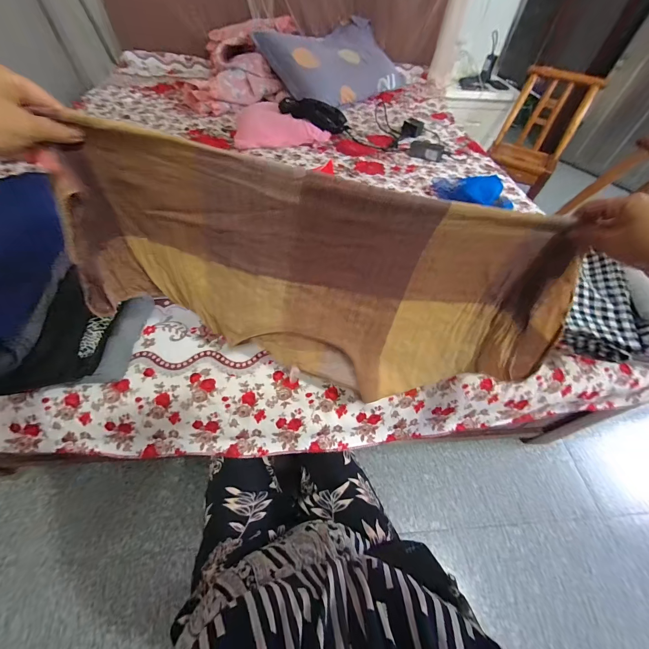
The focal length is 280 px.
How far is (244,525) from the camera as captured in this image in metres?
0.44

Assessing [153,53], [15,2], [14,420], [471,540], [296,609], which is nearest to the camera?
[296,609]

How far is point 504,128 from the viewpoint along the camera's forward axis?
4.836ft

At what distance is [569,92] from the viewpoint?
1.29m

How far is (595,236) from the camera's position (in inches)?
12.50

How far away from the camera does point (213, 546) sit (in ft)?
1.41

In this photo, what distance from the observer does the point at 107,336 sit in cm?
48.5

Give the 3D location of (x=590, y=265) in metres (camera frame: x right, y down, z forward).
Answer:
(0.496, -0.111, 0.525)

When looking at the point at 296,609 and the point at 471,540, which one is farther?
the point at 471,540

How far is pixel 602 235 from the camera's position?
312mm

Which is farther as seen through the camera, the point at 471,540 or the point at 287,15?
the point at 287,15

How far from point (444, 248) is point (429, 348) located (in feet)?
0.50

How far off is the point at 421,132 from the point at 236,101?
0.80 metres

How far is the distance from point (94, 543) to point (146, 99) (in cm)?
162.3

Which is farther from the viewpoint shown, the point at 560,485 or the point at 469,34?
the point at 469,34

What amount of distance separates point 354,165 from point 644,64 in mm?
1802

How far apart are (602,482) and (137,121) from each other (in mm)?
2059

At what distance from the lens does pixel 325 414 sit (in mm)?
506

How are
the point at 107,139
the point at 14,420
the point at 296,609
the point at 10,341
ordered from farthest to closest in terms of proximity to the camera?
the point at 14,420 → the point at 10,341 → the point at 107,139 → the point at 296,609

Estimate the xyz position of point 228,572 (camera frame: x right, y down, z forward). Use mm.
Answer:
(-138, 355, 404)

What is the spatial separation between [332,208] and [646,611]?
1.20 m

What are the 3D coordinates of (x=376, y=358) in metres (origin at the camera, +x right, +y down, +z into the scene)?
(0.080, 0.052, 0.432)

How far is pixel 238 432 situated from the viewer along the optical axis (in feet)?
1.63
